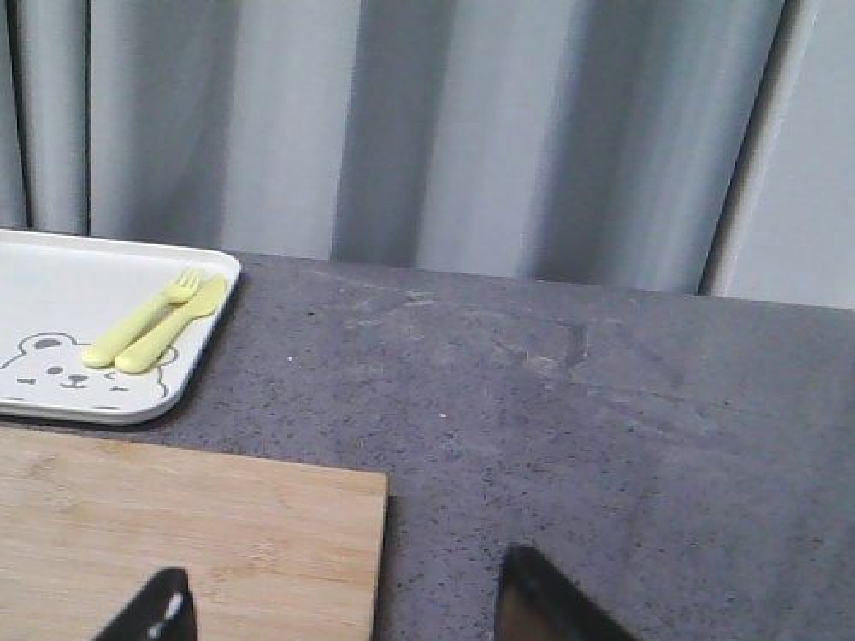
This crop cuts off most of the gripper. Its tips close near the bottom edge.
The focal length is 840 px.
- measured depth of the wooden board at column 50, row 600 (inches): 14
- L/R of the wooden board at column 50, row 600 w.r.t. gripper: left
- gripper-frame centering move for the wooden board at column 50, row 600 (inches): left by 5 and down by 5
